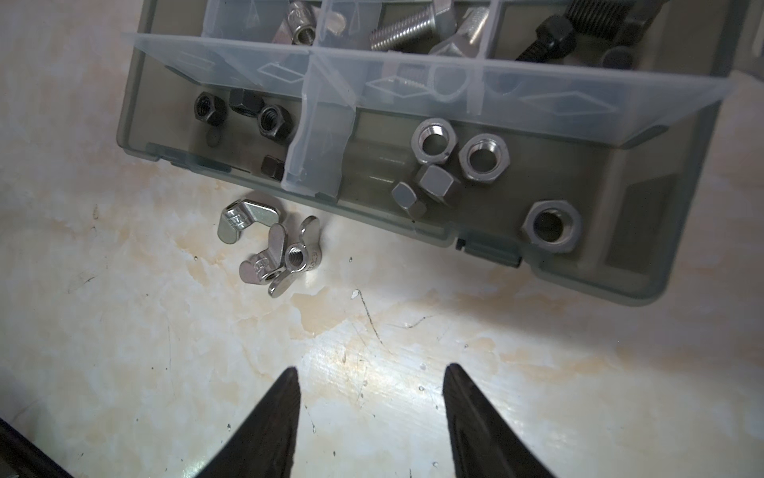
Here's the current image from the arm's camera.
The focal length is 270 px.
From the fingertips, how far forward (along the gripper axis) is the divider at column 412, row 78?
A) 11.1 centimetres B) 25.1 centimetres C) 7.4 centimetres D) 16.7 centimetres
C
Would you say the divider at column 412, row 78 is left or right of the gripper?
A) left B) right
B
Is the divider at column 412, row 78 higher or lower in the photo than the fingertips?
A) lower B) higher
B
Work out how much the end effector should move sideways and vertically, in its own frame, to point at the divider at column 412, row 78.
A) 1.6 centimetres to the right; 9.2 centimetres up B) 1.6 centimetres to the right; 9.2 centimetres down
A
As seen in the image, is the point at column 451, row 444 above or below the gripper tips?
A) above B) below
B
